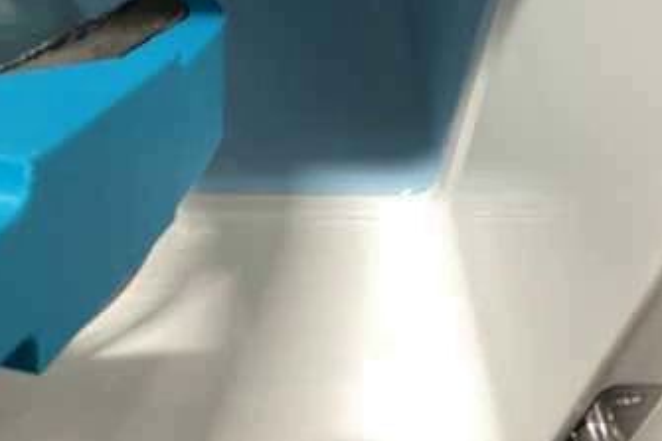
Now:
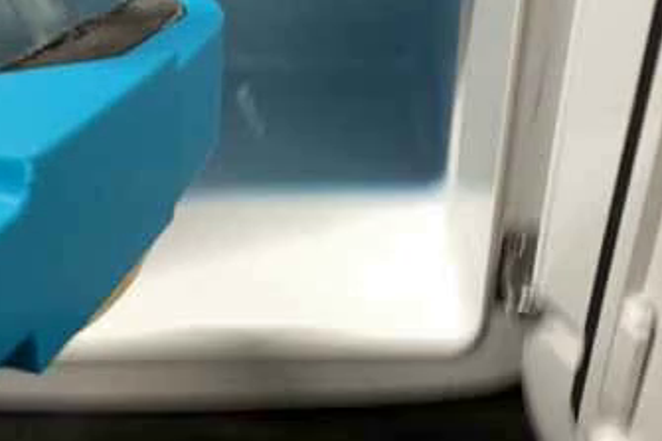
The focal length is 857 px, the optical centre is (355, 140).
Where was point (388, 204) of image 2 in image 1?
[343, 201]
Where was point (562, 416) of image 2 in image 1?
out of view
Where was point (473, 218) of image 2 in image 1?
[515, 305]
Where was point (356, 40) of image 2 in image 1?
out of view
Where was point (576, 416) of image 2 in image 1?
out of view
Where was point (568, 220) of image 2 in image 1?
out of view
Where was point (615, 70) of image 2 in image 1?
out of view
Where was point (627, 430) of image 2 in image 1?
out of view
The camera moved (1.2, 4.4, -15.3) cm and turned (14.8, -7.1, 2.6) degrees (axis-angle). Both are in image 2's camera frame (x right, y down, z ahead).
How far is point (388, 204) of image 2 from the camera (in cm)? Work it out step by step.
In image 1: (343, 201)
Lens distortion: small
Corrected for the turn = (343, 201) rotated by (-14.8, 7.1, -2.6) degrees = (461, 432)
Shift in y = 432 - 204 = 228 px
Pixels from centre = 432 - 140 = 292 px
Depth = (focal length * move down - pixels from centre * move ahead) / shift = (857 * 4.4 - 292 * (-15.3)) / 228 = (3770.8 - (-4467.6)) / 228 = 8238.4 / 228 = 36.1 cm
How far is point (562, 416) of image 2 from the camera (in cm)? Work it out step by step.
In image 1: out of view, so can't triangulate
Depth ~ 26.9 cm
